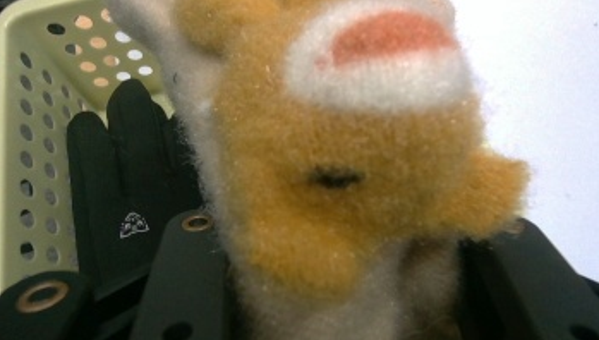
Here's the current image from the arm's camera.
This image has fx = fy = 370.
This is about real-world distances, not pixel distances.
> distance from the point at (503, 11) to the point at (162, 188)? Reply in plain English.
The point at (503, 11) and the point at (162, 188) sit about 0.281 meters from each other.
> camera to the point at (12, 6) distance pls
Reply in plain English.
The range from the camera to the point at (12, 6) is 0.199 meters.
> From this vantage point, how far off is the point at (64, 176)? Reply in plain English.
The distance between the camera and the point at (64, 176) comes out to 0.206 meters.
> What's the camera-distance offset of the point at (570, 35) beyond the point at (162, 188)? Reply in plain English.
Compared with the point at (162, 188), the point at (570, 35) is farther from the lens by 0.070 meters.
